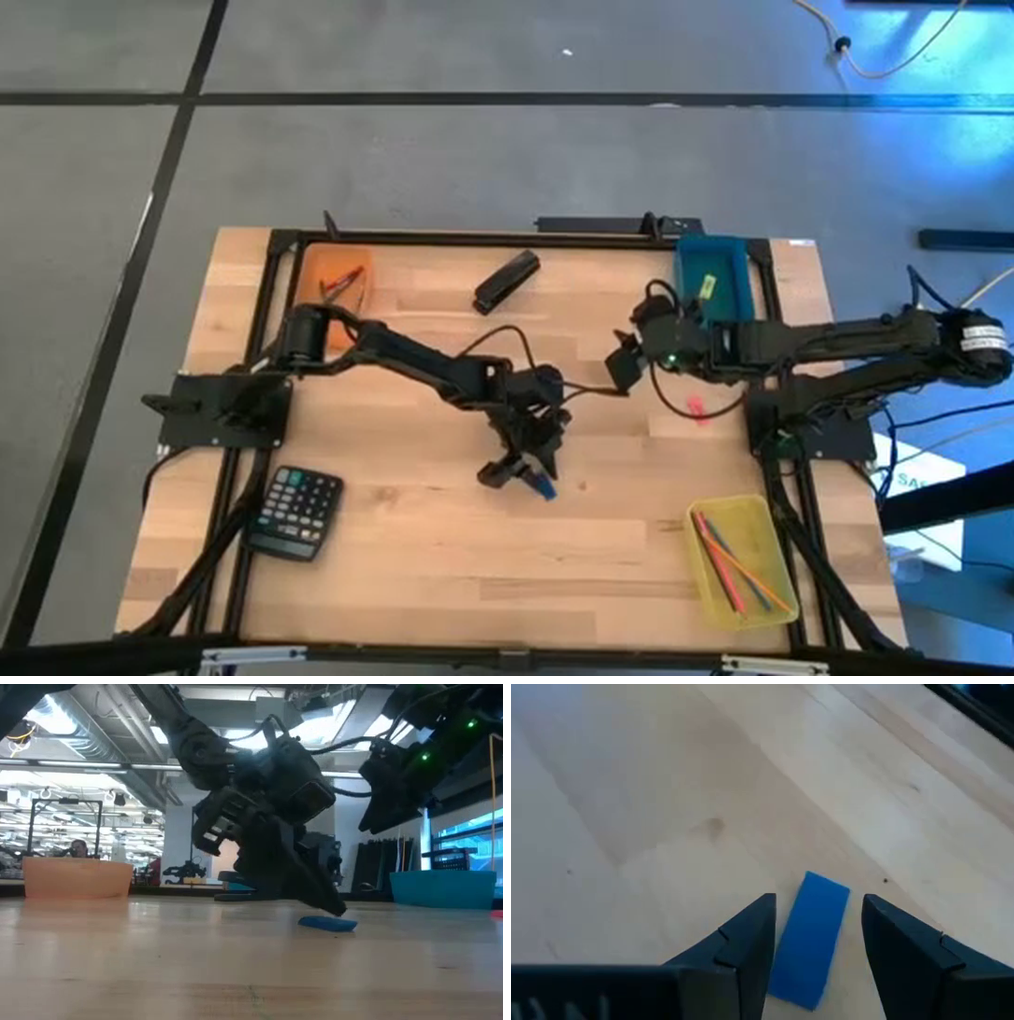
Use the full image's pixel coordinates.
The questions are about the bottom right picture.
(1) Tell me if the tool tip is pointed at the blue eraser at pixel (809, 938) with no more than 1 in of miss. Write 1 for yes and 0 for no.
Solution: 1
